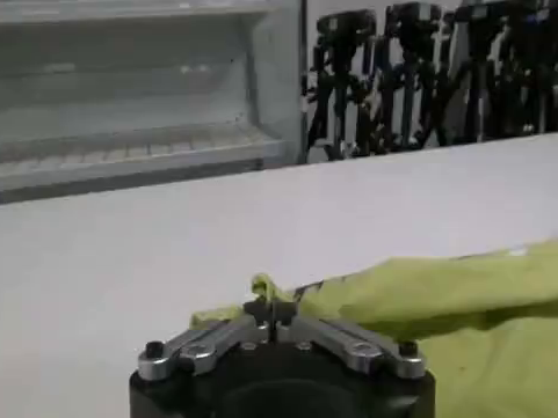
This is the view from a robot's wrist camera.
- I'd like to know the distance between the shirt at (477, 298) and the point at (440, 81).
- About 143.5 cm.
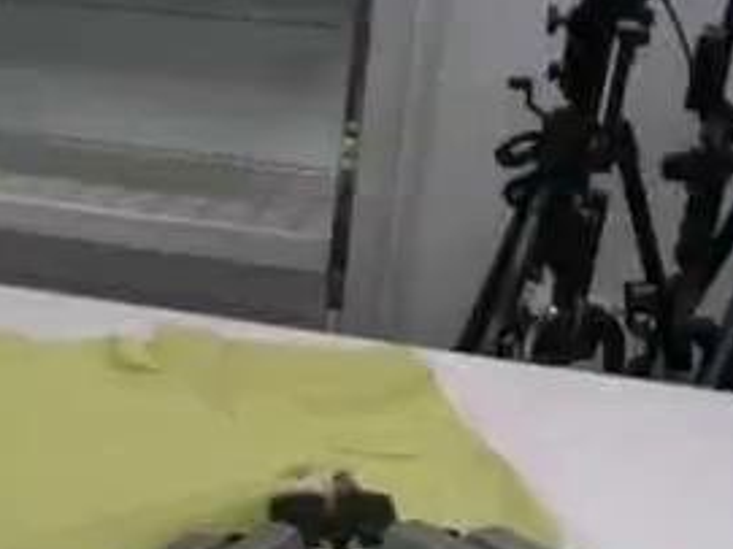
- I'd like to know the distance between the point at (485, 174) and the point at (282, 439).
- About 110.7 cm.
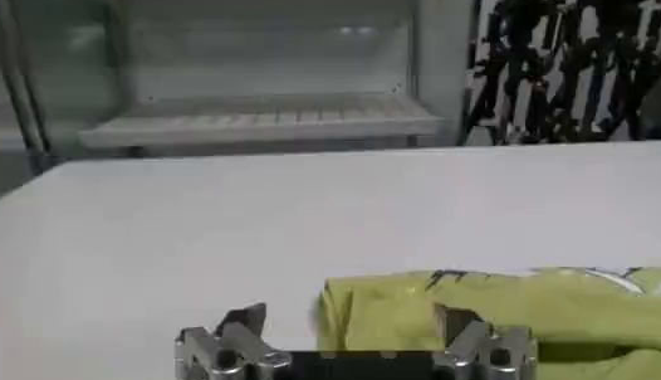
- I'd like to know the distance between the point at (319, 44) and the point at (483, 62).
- About 50.8 cm.
